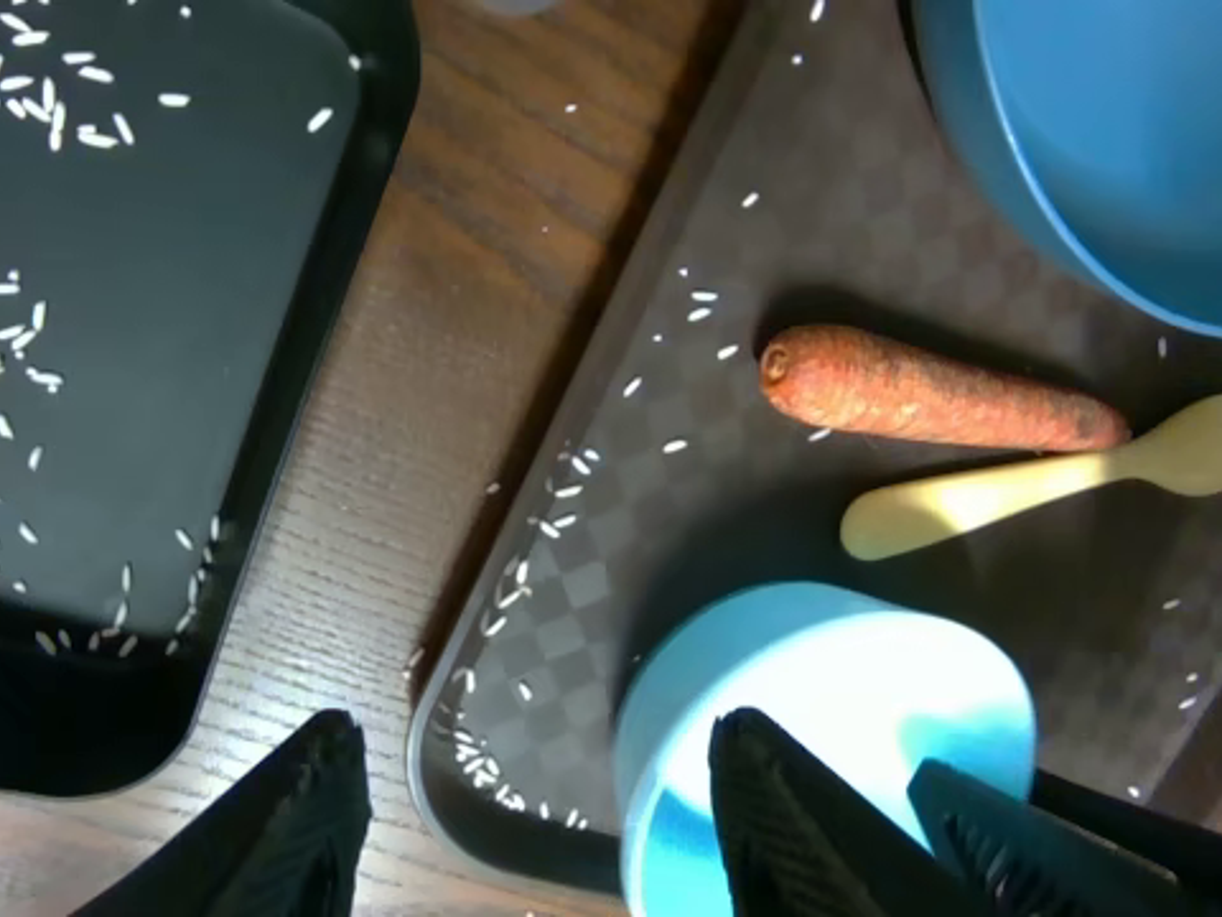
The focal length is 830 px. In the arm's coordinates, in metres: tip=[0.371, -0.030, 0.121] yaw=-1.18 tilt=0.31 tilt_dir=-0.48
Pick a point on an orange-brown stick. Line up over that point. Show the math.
Orange-brown stick: pixel (849, 380)
Going straight down, the gripper lands at: (408, 466)
Gap right in the picture: about 0.106 m
Gap up in the picture: about 0.024 m
Picture right, in the arm's axes = (cos(yaw), sin(yaw)) = (cos(-1.18), sin(-1.18)) = (0.381, -0.925)
Picture up, in the arm's axes = (-sin(yaw), cos(yaw)) = (0.925, 0.381)
Move = gap right * picture right + gap up * picture up = 0.106 * (0.381, -0.925) + 0.024 * (0.925, 0.381) = (0.063, -0.089) m
Target = tip + move = (0.371, -0.030) + (0.063, -0.089) = (0.434, -0.119) m
Length of the move = sqrt(0.063^2 + (-0.089)^2) = 0.109 m
Lined up already (within 0.02 m)? 0.109 >= 0.02, so no
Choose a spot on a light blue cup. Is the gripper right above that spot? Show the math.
Light blue cup: pixel (884, 683)
Going straight down, the gripper lands at: (408, 466)
Gap right in the picture: about 0.129 m
Gap up in the picture: about -0.063 m
Picture right, in the arm's axes = (cos(yaw), sin(yaw)) = (cos(-1.18), sin(-1.18)) = (0.381, -0.925)
Picture up, in the arm's axes = (-sin(yaw), cos(yaw)) = (0.925, 0.381)
Move = gap right * picture right + gap up * picture up = 0.129 * (0.381, -0.925) + (-0.063) * (0.925, 0.381) = (-0.009, -0.143) m
Target = tip + move = (0.371, -0.030) + (-0.009, -0.143) = (0.362, -0.173) m
Length of the move = sqrt((-0.009)^2 + (-0.143)^2) = 0.143 m
Lined up (within 0.02 m)? 0.143 >= 0.02, so no
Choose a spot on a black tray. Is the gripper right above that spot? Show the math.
Black tray: pixel (1149, 594)
Going straight down, the gripper lands at: (408, 466)
Gap right in the picture: about 0.252 m
Gap up in the picture: about -0.058 m
Picture right, in the arm's axes = (cos(yaw), sin(yaw)) = (cos(-1.18), sin(-1.18)) = (0.381, -0.925)
Picture up, in the arm's axes = (-sin(yaw), cos(yaw)) = (0.925, 0.381)
Move = gap right * picture right + gap up * picture up = 0.252 * (0.381, -0.925) + (-0.058) * (0.925, 0.381) = (0.042, -0.255) m
Target = tip + move = (0.371, -0.030) + (0.042, -0.255) = (0.413, -0.285) m
Length of the move = sqrt(0.042^2 + (-0.255)^2) = 0.258 m
Lined up (within 0.02 m)? 0.258 >= 0.02, so no
